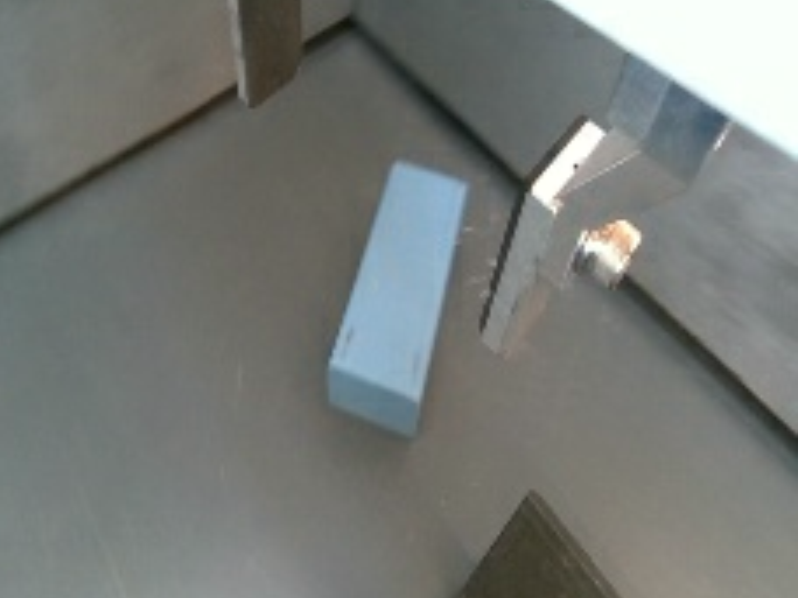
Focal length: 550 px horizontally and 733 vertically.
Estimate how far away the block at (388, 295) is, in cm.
24.0
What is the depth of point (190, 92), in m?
0.329
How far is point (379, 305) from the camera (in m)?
0.243
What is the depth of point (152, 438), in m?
0.240
